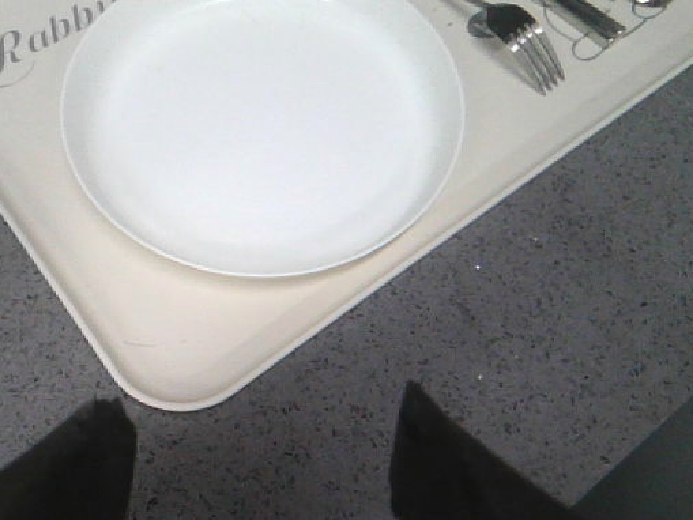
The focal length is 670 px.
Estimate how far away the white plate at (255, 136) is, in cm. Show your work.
Actual size ≈ 18.0 cm
Opposite edges: (64, 138), (460, 138)
Size in the image = 460 - 64 = 396 px
Distance = focal length × actual size / size in the image = 670 × 18.0 / 396 = 30.5 cm
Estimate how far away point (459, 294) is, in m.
0.291
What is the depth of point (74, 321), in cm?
28.6
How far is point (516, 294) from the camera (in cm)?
29.1
